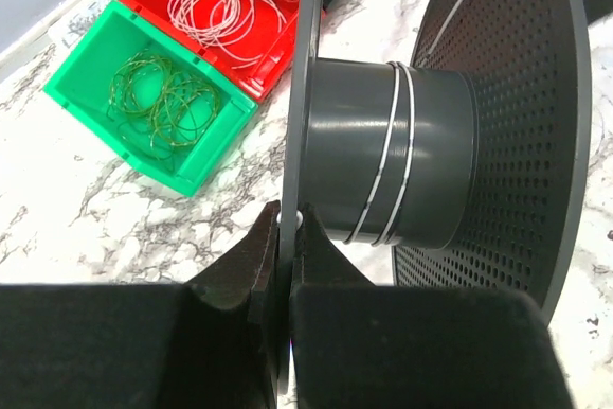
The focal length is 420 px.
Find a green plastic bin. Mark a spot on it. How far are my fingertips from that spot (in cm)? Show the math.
Where the fingertips would meet: pixel (291, 212), depth ≈ 14.9 cm
Green plastic bin: pixel (120, 35), depth ≈ 44.9 cm
Ahead = object depth - fingertip depth = 44.9 - 14.9 = 30.0 cm
Right of the fingertips ≈ -20.1 cm
Down from the fingertips ≈ -15.4 cm
Total distance = √(ahead² + right² + down²) = √(30.0² + (-20.1)² + (-15.4)²) = 39.3 cm
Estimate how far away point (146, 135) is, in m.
0.47
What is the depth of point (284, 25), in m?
0.47
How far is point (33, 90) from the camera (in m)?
0.52
